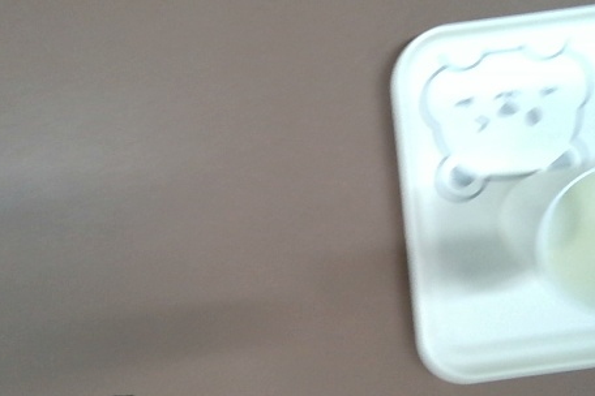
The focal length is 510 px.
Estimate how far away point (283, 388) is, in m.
0.34
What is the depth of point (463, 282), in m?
0.33
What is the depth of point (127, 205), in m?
0.32
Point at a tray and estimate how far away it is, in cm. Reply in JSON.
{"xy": [503, 99], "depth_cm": 30.6}
